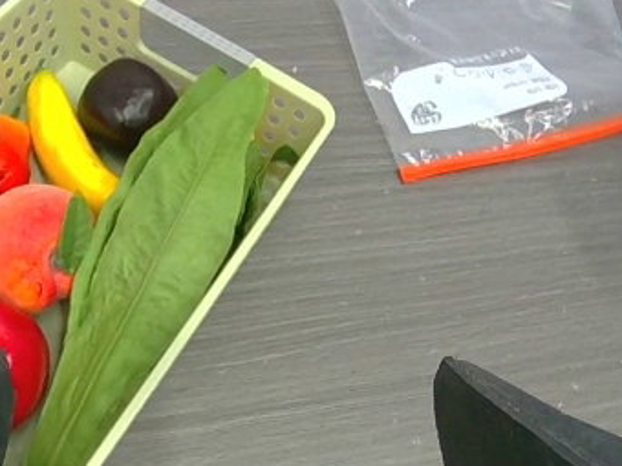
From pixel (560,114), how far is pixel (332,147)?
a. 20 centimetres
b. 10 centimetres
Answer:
a
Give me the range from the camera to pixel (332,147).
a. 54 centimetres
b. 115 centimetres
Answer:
a
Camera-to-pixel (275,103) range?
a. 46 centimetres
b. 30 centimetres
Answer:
a
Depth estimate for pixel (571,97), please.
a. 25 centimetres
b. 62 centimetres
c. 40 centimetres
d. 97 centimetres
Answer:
b
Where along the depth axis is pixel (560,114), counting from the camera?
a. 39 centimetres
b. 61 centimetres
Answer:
b
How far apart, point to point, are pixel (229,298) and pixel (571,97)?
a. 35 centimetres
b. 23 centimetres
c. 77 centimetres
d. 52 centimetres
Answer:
a
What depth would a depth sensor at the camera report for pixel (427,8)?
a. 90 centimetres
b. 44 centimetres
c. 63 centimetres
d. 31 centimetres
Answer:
c
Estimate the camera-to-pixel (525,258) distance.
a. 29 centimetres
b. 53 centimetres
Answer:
b
